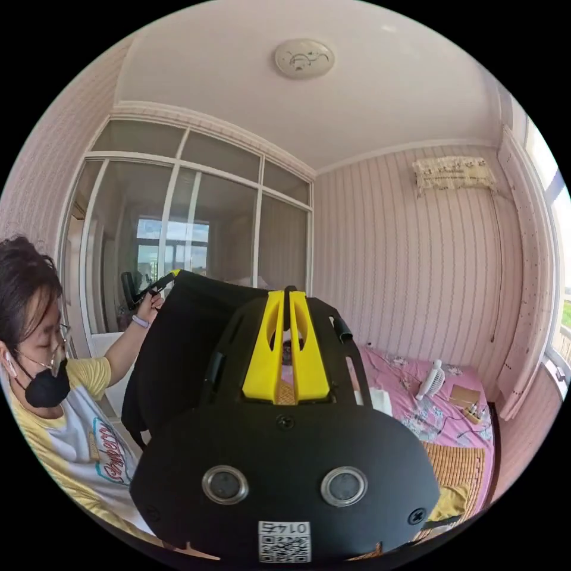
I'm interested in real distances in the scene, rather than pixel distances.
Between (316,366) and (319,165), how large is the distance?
279.8 cm

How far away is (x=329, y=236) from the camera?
83.32 inches

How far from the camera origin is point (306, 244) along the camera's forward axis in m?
2.364

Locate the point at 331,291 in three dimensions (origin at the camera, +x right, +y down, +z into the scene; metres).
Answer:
(0.568, -0.003, 2.121)

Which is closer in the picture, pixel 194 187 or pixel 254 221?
pixel 194 187

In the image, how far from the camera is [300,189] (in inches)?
84.48

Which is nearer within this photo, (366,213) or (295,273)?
(366,213)

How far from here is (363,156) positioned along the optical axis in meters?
1.648

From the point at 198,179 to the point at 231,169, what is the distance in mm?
380

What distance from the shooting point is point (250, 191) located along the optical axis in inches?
65.59

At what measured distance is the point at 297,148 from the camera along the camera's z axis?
1.700 metres

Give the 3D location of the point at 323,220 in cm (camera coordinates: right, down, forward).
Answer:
(50.4, -99.7, 218.0)

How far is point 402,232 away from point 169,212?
2328mm

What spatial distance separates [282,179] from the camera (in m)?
1.917

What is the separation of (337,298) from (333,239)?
759mm

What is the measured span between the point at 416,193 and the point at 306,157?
1509mm

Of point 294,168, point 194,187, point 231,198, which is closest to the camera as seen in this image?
point 194,187

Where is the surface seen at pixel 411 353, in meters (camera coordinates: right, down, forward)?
(1.316, 0.646, 1.414)

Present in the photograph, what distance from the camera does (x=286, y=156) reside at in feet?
5.908

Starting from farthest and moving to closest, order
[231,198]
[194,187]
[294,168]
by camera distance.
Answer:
[294,168] > [231,198] > [194,187]

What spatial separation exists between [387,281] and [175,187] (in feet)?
7.651

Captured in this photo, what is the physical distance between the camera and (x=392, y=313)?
1.592m

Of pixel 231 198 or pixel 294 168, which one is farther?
pixel 294 168
